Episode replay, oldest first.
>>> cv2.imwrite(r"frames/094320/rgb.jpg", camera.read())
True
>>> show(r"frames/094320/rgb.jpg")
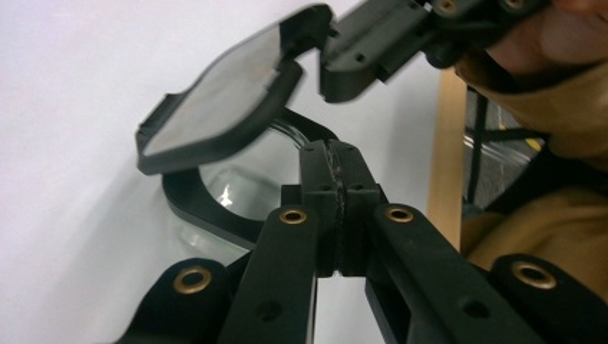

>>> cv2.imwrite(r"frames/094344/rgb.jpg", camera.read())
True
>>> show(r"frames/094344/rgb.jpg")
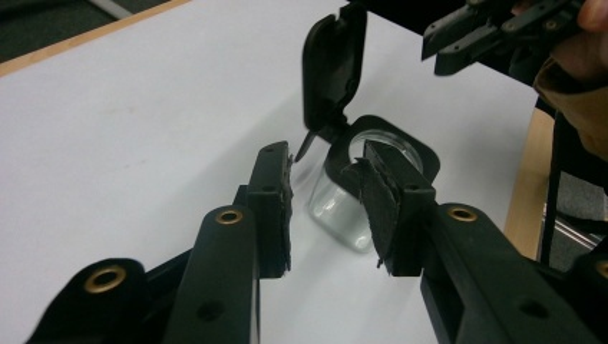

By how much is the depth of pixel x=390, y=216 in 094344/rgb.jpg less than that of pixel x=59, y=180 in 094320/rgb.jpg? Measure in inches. 4.3
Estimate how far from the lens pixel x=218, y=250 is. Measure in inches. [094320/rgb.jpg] 8.0
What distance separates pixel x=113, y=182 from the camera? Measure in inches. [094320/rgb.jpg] 8.1
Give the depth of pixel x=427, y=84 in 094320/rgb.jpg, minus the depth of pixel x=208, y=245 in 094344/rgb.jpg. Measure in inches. 11.1
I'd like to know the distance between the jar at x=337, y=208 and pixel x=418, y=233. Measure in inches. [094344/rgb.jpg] 8.4
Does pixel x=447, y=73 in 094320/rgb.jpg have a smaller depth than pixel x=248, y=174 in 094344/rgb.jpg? No
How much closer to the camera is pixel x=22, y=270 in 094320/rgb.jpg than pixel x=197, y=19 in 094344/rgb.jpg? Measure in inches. 10.6
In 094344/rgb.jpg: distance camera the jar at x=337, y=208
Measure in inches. 11.6
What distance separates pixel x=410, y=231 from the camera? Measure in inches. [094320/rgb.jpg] 2.8
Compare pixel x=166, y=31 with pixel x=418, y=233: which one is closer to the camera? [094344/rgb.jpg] pixel x=418, y=233
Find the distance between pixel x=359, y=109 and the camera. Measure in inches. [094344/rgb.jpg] 15.3
